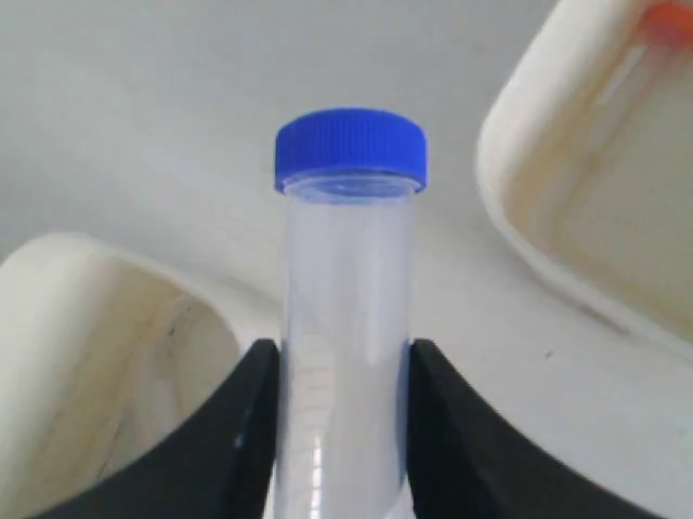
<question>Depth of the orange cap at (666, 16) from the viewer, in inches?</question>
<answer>13.1 in</answer>
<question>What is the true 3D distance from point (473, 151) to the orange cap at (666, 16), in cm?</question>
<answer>13.9 cm</answer>
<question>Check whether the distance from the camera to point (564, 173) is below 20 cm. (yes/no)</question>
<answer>no</answer>
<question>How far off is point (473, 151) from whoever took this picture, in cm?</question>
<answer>36.9 cm</answer>
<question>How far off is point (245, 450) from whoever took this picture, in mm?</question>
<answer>76 mm</answer>
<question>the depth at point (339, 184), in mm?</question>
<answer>99 mm</answer>
